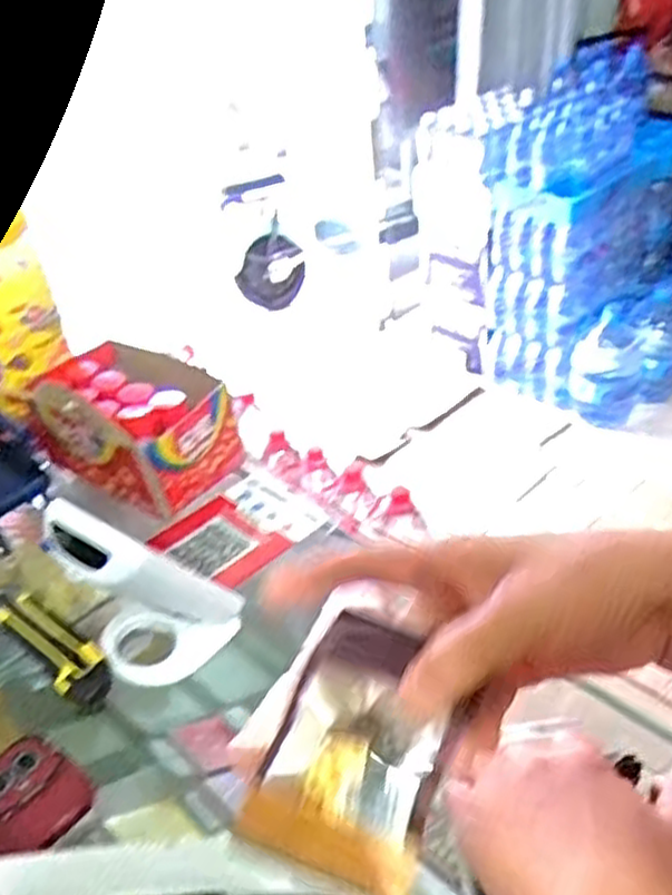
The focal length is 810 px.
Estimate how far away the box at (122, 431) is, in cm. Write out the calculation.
Edges: (43, 374), (235, 470)
Real size ≈ 20.6 cm
Size in pixels = √((235 - 43)² + (470 - 374)²) = 215 px
Distance from the camera = focal length × real size / size in pixels = 810 × 20.6 / 215 = 77.6 cm
